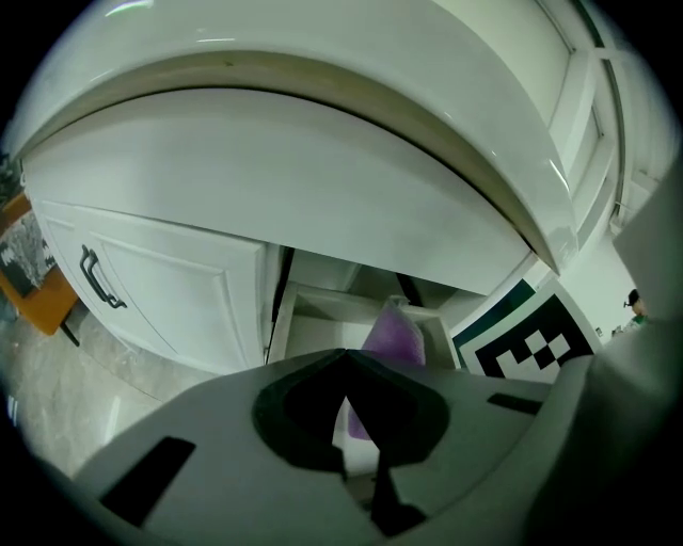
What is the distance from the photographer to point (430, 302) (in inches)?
11.67

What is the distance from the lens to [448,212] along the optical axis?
0.099 metres

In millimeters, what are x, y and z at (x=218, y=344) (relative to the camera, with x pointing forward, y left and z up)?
(211, 205, -121)

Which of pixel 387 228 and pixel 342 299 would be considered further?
pixel 342 299

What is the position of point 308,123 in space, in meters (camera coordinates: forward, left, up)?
(0.060, 0.017, 0.071)

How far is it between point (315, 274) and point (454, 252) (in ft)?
2.052

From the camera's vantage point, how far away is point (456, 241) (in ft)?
0.385

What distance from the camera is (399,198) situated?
0.092 meters

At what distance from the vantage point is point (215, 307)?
0.484ft

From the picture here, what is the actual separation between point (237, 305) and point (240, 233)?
0.285 ft

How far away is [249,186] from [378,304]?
0.191 meters

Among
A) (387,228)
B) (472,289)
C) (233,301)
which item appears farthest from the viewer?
(472,289)

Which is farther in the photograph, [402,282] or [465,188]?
[402,282]

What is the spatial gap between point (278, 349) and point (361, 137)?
0.167 metres

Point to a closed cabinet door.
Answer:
(161, 289)

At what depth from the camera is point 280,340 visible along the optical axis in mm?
137

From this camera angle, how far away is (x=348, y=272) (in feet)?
2.347

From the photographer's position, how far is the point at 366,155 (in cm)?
7.4
